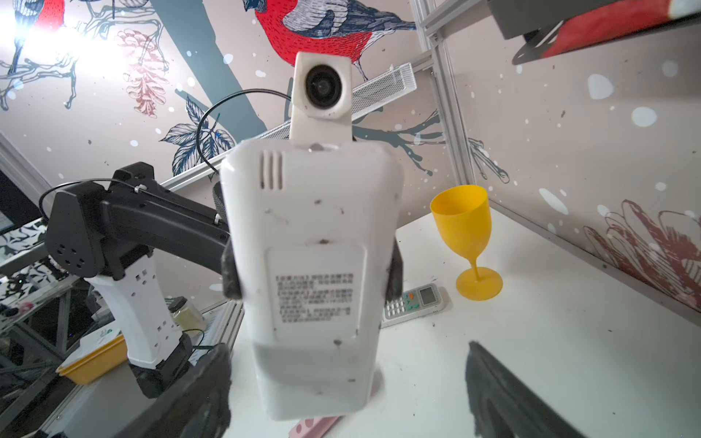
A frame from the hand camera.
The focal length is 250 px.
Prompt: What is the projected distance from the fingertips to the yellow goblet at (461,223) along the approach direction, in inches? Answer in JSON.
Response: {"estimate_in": 9.6}

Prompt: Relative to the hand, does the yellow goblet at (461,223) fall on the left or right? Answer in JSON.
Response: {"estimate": "right"}

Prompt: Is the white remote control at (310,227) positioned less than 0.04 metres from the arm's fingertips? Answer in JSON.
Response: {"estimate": false}

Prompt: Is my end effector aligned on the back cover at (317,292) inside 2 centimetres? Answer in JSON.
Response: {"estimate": false}

